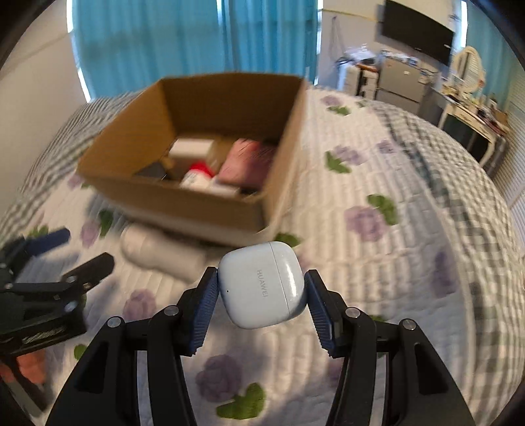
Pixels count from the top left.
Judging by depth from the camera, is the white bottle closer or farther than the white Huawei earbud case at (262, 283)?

farther

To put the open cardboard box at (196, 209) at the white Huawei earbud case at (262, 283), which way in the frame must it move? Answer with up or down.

down

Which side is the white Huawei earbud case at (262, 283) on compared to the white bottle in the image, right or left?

right

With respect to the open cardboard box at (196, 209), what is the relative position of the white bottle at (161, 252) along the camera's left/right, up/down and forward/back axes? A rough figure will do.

0.05 m left; 0.04 m down; 0.04 m forward

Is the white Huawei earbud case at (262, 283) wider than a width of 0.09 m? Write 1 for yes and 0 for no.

0

